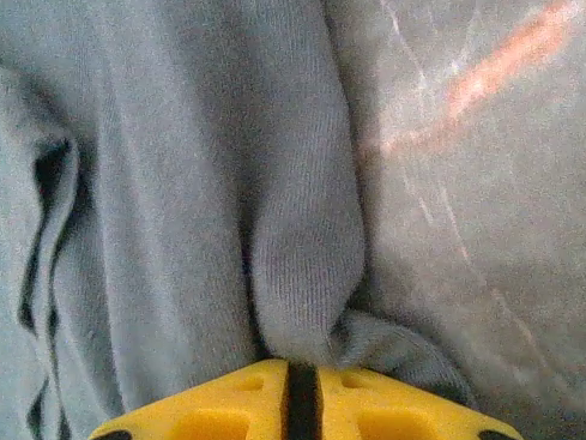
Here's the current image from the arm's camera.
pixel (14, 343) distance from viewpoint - 17 cm
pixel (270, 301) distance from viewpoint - 8 cm
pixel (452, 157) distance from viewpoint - 8 cm
